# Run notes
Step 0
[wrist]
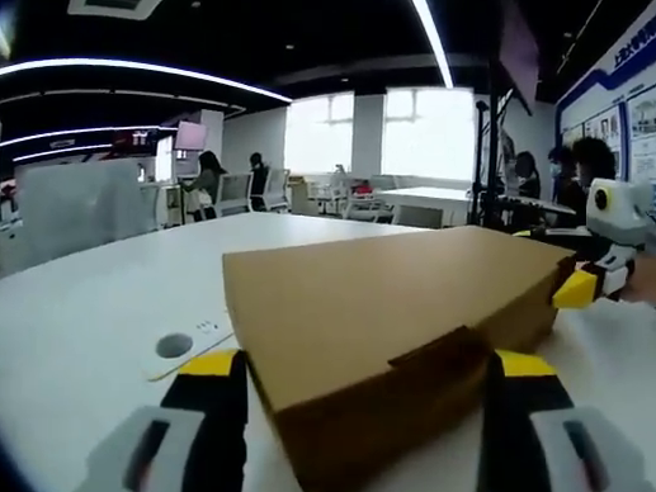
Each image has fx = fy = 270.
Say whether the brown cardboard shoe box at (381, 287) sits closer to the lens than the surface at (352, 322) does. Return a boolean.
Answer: false
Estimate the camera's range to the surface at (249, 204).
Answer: approximately 3.05 m
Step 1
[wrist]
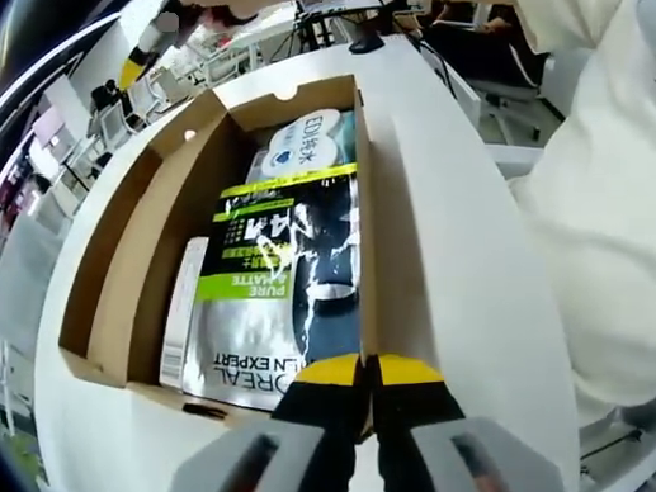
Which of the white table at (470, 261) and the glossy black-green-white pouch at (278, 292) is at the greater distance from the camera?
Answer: the white table
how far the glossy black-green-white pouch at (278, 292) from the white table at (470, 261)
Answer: approximately 0.15 m
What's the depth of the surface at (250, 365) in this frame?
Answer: approximately 0.13 m
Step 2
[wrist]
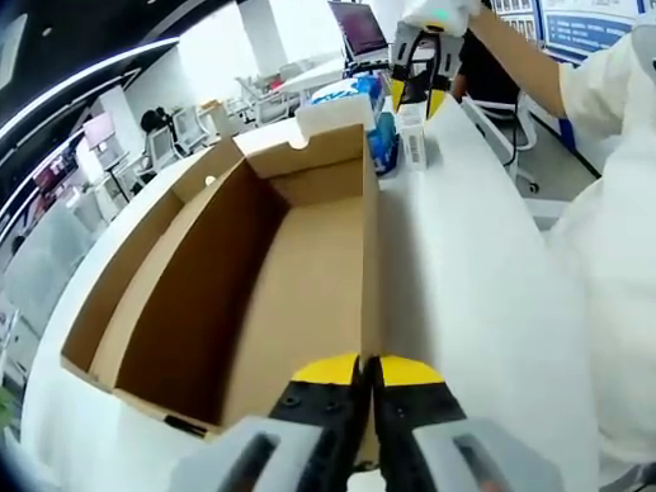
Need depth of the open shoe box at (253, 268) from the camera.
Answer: approximately 0.28 m
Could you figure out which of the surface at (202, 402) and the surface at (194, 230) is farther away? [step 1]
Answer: the surface at (194, 230)
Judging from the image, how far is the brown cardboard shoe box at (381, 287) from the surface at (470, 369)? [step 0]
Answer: approximately 0.07 m
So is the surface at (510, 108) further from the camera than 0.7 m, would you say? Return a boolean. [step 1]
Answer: true
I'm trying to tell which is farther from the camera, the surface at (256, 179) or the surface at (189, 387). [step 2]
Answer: the surface at (256, 179)
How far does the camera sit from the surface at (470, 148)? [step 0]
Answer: approximately 3.95 m
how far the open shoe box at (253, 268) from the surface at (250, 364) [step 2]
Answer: approximately 0.11 m
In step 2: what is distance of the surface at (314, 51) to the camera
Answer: approximately 3.68 m
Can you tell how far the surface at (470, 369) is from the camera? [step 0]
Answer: approximately 0.11 m
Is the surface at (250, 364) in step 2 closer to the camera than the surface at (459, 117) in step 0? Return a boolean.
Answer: true
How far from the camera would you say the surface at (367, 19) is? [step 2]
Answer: approximately 0.73 m
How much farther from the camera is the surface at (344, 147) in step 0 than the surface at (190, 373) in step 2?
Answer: 4.80 m
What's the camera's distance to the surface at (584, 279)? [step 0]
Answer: approximately 0.14 m
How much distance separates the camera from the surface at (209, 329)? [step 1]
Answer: approximately 0.15 m
